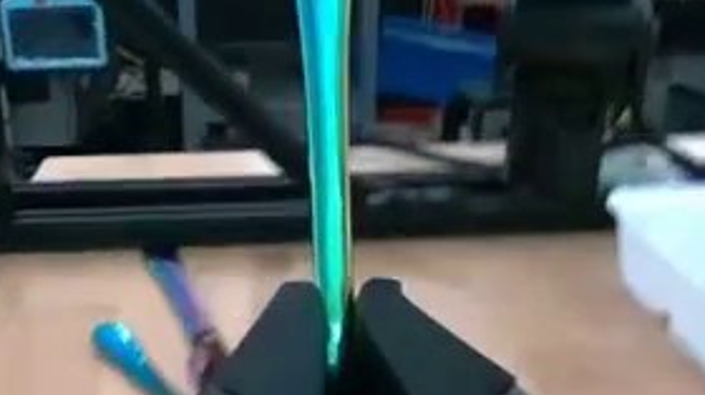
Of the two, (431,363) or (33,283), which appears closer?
(431,363)

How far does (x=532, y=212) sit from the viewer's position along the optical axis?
498 mm

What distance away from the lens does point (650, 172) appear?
1.825 feet

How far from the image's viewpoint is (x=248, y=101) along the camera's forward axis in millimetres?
482

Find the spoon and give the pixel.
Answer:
[321, 16]

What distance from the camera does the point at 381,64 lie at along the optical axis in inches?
105.42

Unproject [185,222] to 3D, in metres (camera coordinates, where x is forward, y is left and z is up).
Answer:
(0.483, 0.102, -0.015)

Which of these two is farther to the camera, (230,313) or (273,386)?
(230,313)

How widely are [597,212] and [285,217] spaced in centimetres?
18.5

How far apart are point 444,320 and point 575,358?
0.06m

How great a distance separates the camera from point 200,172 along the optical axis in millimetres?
592

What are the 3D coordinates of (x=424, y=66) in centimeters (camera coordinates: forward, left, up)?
(260.3, -21.5, 41.4)

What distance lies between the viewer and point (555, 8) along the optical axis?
48.2 centimetres

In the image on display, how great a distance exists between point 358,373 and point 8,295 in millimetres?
375

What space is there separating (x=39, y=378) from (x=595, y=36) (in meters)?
0.35

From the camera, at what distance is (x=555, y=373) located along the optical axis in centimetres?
35.7

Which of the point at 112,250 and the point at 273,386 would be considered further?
the point at 112,250

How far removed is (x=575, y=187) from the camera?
50.9 cm
